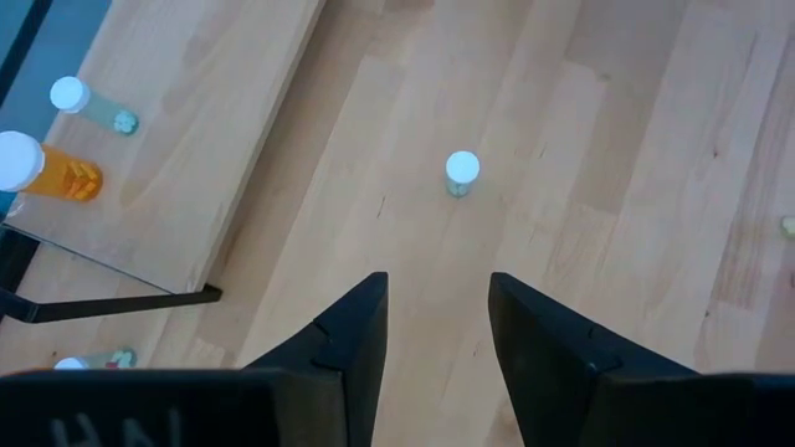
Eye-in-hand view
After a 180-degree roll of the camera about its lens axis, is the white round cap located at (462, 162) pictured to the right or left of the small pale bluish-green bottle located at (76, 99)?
left

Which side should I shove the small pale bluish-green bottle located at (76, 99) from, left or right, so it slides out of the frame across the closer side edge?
right

